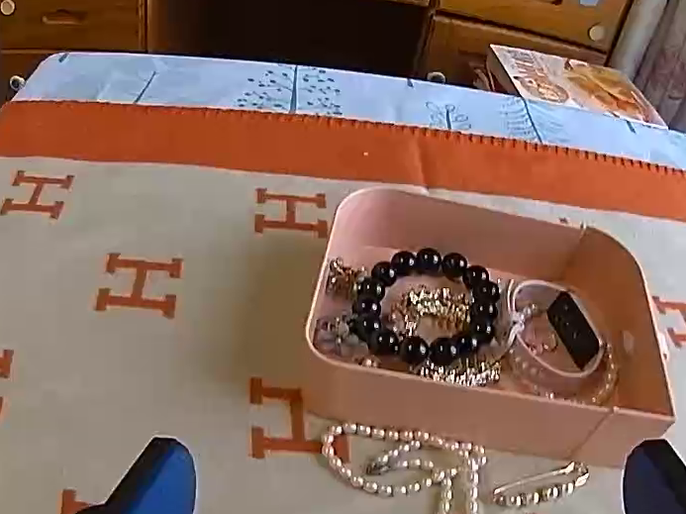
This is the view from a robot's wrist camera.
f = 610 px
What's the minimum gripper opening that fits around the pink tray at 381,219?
The width across the pink tray at 381,219 works out to 0.190 m.
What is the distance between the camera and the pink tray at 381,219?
By my estimate, the pink tray at 381,219 is 0.354 m from the camera.
